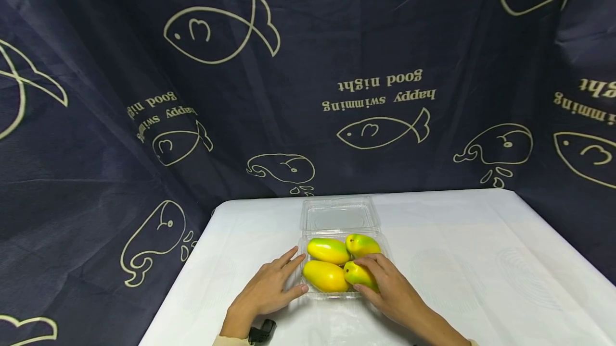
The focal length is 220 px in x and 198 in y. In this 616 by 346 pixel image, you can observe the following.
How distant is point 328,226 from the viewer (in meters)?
0.691

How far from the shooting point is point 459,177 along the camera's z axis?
27.61 inches

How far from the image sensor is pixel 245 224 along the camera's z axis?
0.729 meters

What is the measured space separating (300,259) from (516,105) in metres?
0.666

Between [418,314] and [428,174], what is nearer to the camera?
[418,314]

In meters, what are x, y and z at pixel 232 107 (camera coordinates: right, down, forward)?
(-0.190, -0.184, 0.566)

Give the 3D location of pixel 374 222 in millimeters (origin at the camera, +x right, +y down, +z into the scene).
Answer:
(201, 166, 675)

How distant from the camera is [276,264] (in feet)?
1.678

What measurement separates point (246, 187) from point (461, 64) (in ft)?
2.338

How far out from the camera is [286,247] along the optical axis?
63.7 cm

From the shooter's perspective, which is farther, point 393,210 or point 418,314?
point 393,210

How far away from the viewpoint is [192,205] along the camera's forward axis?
736 millimetres

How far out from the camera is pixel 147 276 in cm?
51.9

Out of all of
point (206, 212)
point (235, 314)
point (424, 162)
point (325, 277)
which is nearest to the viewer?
point (235, 314)

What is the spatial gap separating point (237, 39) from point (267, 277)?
1.758 ft

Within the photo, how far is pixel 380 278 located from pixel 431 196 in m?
0.448

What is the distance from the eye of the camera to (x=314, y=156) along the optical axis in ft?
2.105

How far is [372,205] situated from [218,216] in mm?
528

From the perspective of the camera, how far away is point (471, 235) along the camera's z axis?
1.975 ft

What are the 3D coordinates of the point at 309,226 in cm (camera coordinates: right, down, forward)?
(0.6, 18.3, 69.7)

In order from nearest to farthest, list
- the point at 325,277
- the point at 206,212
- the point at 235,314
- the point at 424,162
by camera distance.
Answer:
the point at 235,314 < the point at 325,277 < the point at 424,162 < the point at 206,212

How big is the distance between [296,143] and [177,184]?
0.376 m

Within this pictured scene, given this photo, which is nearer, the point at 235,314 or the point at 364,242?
the point at 235,314
